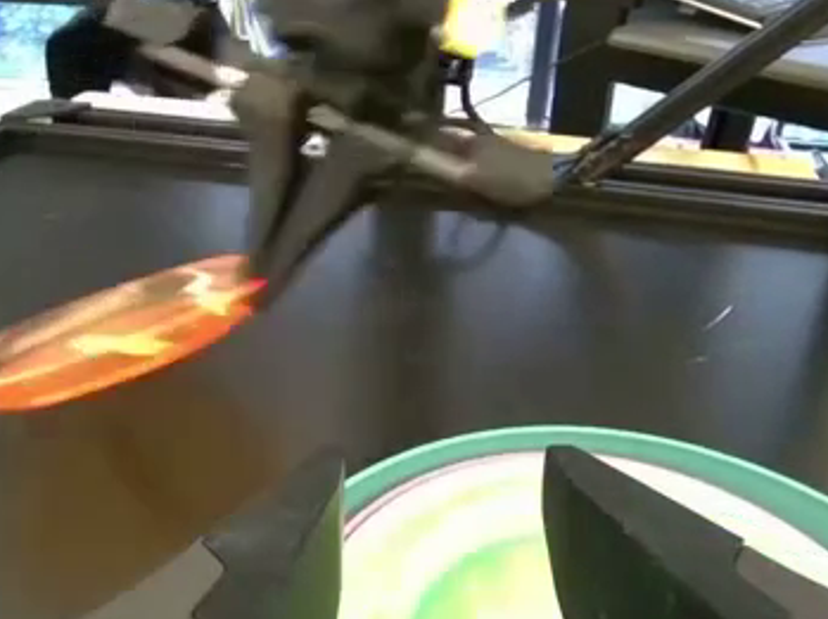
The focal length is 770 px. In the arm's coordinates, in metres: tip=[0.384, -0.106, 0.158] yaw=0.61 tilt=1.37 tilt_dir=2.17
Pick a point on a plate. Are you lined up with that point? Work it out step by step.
Plate: pixel (88, 340)
Spot straight below the gripper: below the image
Gap right in the image ≈ -0.102 m
Gap up in the image ≈ 0.138 m
Image right, in the arm's axes = (cos(yaw), sin(yaw)) = (cos(0.61), sin(0.61)) = (0.820, 0.573)
Image up, in the arm's axes = (-sin(yaw), cos(yaw)) = (-0.573, 0.820)
Move = gap right × image right + gap up × image up = -0.102 × (0.820, 0.573) + 0.138 × (-0.573, 0.820) = (-0.163, 0.055) m
Goal = tip + move = (0.384, -0.106) + (-0.163, 0.055) = (0.221, -0.051) m
Length of the move = √((-0.163)² + 0.055²) = 0.172 m
Lined up (within 0.02 m)? 0.172 ≥ 0.02, so no
